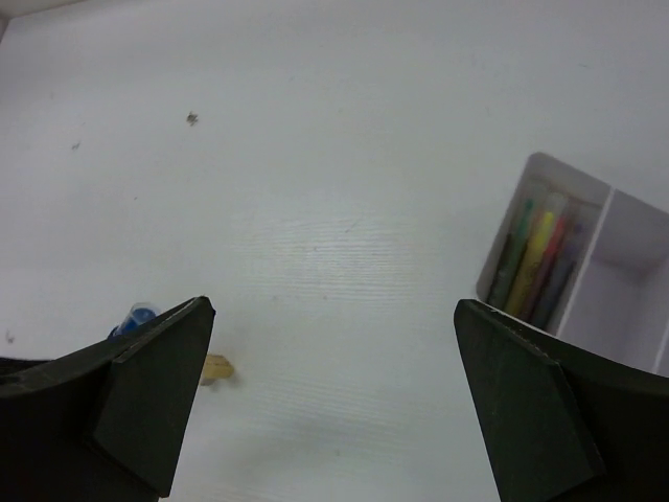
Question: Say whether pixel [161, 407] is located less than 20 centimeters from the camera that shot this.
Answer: yes

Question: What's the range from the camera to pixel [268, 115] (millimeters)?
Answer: about 479 millimeters

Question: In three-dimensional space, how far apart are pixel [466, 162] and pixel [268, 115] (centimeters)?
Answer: about 23.4 centimeters

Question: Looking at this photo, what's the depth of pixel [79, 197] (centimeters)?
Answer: about 54.8 centimeters

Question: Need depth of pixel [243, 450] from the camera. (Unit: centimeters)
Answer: about 36.7 centimeters

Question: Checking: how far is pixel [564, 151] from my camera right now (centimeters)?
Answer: about 35.4 centimeters

